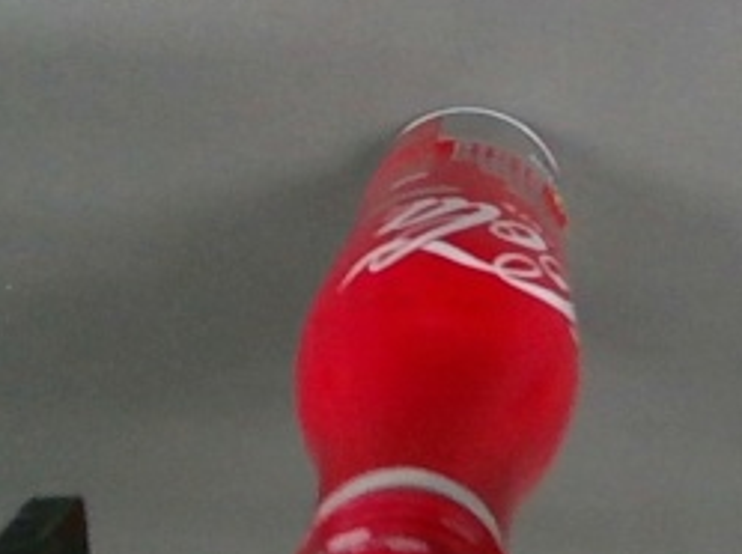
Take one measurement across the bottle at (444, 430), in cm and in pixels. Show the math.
Physical span ≈ 4.3 cm
Edges: (298, 422), (563, 438)
Apparent span = √((563 - 298)² + (438 - 422)²) = 265 px
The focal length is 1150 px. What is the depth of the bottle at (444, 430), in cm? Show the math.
Depth = focal length · physical span / apparent span = 1150 · 4.3 / 265 = 18.7 cm
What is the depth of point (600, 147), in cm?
31.0
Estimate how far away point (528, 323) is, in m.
0.192
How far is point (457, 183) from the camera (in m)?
0.238
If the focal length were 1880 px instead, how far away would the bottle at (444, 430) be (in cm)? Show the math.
Depth = focal length · physical span / apparent span = 1880 · 4.3 / 265 = 30.5 cm
